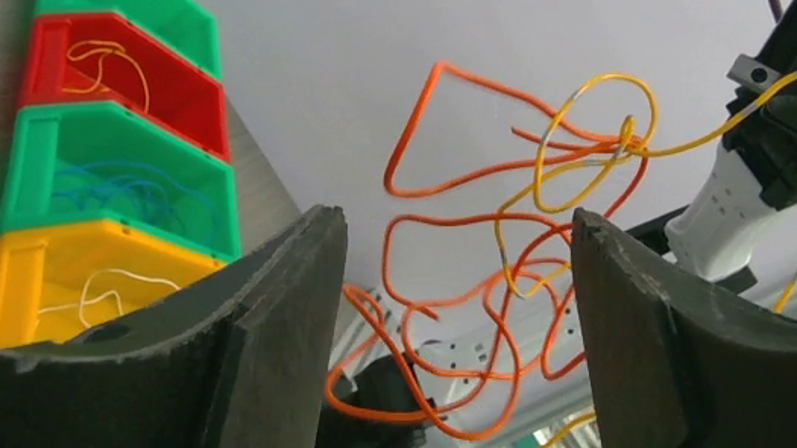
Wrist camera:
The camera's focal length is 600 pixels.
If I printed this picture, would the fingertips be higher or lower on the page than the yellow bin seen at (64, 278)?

Higher.

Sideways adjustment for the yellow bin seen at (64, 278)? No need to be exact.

0.30 metres to the left.

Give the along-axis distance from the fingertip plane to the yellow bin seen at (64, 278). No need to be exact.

0.13 metres.

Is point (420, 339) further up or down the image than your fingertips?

Down.

